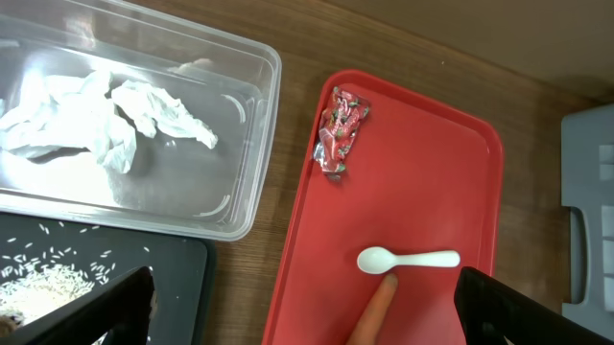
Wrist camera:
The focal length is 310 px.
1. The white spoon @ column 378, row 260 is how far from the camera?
0.386 metres
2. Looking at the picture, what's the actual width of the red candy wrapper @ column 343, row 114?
0.050 metres
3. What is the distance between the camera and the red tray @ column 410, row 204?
0.427 metres
